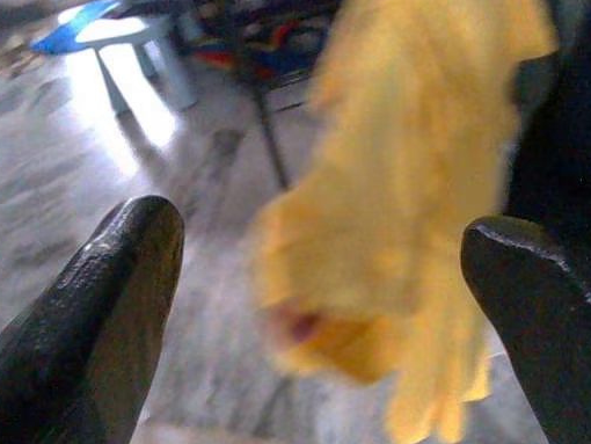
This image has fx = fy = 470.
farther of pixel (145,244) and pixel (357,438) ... Pixel (357,438).
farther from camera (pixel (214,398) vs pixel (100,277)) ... Pixel (214,398).
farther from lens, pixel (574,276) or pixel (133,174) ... Pixel (133,174).
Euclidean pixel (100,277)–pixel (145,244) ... 1.2 centimetres.
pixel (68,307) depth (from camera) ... 6.3 centimetres.
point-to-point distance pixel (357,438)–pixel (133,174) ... 91.3 centimetres.
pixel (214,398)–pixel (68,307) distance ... 83.7 centimetres.
